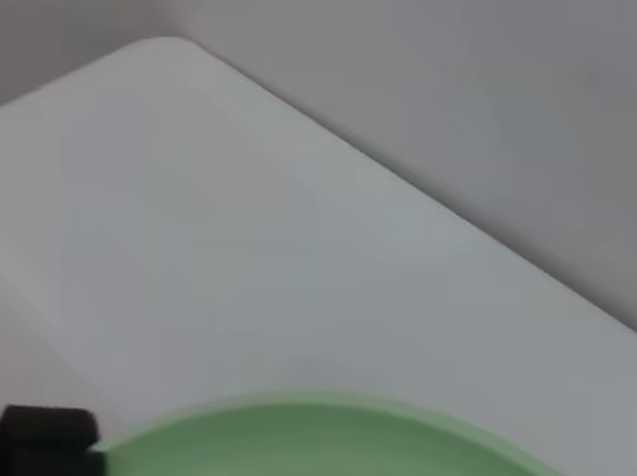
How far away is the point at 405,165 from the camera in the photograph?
612mm

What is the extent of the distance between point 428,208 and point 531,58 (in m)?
0.136

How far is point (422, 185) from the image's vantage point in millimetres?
613

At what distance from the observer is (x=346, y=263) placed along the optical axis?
0.583m

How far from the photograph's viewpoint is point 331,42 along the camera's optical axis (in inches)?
23.44

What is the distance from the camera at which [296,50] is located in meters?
0.625

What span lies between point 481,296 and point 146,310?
0.151m

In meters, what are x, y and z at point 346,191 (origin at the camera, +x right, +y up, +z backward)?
(0.014, 0.023, -0.622)

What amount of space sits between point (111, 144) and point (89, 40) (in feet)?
0.559

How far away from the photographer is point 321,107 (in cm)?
64.2

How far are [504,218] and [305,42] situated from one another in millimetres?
135

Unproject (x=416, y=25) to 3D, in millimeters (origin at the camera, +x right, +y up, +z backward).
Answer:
(42, 92, -533)

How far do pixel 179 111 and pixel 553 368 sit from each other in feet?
0.903

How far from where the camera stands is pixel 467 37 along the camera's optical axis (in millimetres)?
509

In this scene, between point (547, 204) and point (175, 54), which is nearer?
point (547, 204)

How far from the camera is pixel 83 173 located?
662mm

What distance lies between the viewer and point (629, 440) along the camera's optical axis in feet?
1.601

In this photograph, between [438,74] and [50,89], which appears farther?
[50,89]

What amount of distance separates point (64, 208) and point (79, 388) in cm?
12.6

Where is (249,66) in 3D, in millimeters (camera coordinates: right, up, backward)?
(-37, 93, -677)
